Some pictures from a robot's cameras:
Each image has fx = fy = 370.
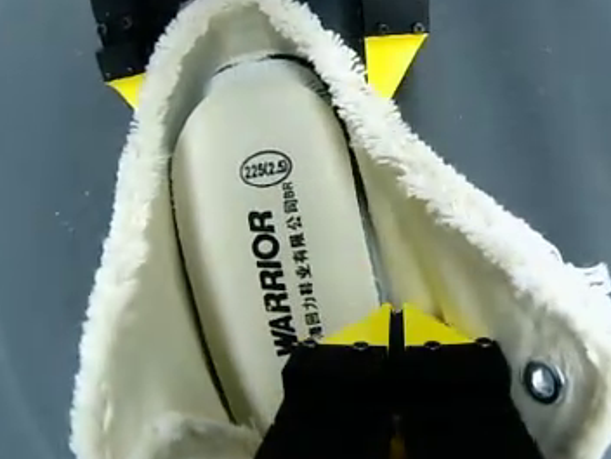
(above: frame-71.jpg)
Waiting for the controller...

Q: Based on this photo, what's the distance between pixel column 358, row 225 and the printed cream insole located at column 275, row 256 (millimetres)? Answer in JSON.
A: {"result_mm": 28}
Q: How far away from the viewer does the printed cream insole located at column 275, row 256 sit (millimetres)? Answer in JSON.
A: {"result_mm": 117}
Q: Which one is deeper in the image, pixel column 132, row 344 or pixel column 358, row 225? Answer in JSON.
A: {"result": "pixel column 358, row 225"}
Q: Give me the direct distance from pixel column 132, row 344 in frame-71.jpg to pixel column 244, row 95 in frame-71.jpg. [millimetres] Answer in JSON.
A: {"result_mm": 83}
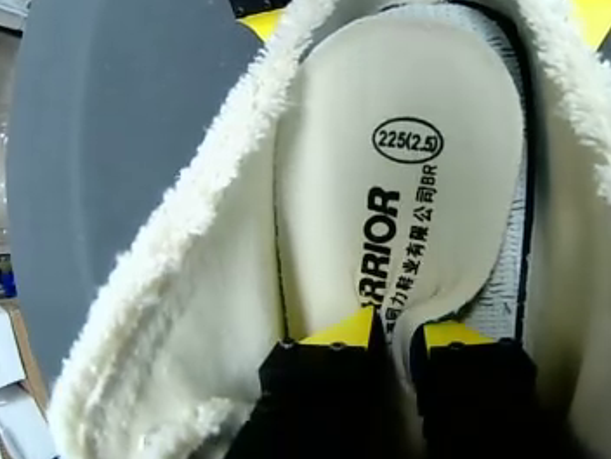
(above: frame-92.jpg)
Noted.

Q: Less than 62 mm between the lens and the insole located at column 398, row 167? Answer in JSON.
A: {"result": false}
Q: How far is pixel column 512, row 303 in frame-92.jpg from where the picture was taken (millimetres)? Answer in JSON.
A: {"result_mm": 85}
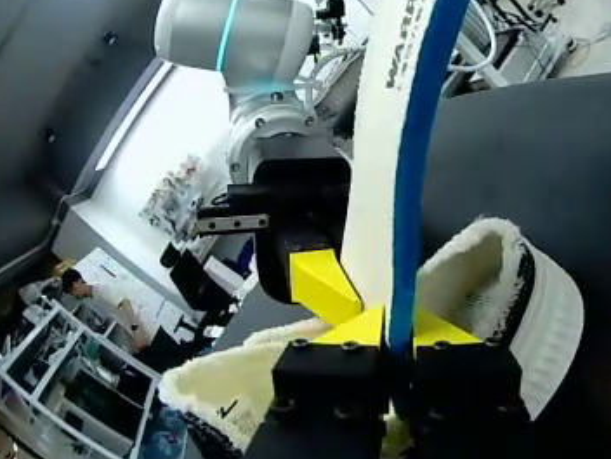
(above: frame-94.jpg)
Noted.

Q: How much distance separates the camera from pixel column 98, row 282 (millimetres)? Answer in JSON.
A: {"result_mm": 3704}
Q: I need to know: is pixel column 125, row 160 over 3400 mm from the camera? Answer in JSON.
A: {"result": true}
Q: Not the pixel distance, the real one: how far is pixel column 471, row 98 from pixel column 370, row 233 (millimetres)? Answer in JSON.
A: {"result_mm": 311}
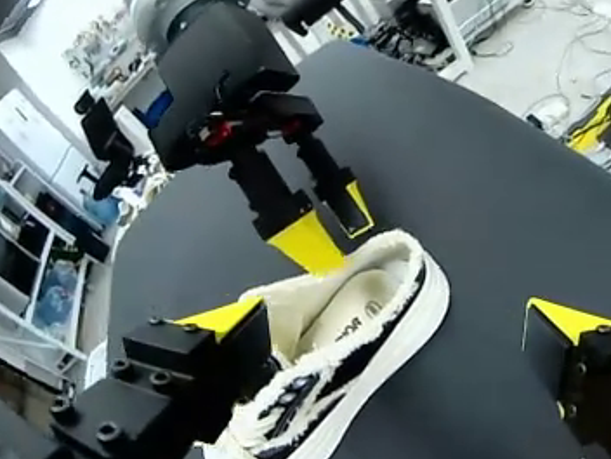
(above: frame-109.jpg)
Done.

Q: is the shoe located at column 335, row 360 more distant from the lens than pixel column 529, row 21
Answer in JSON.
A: {"result": false}
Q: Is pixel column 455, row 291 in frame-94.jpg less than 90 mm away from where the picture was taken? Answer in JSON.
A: {"result": false}
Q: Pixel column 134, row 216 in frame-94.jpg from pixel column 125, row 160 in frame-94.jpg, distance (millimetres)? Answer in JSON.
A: {"result_mm": 712}
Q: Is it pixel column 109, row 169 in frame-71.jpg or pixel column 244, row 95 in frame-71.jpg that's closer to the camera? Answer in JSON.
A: {"result": "pixel column 244, row 95 in frame-71.jpg"}
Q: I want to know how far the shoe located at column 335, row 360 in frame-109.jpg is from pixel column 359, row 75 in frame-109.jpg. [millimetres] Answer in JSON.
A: {"result_mm": 430}
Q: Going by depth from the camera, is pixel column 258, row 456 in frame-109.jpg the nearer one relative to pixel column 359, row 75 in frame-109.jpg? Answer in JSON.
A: {"result": true}
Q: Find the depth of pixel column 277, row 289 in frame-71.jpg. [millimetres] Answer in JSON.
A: {"result_mm": 118}
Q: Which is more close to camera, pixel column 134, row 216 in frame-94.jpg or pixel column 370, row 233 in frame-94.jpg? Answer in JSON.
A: {"result": "pixel column 370, row 233 in frame-94.jpg"}
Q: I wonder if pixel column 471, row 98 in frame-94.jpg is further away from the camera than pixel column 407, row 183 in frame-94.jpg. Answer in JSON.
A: {"result": true}
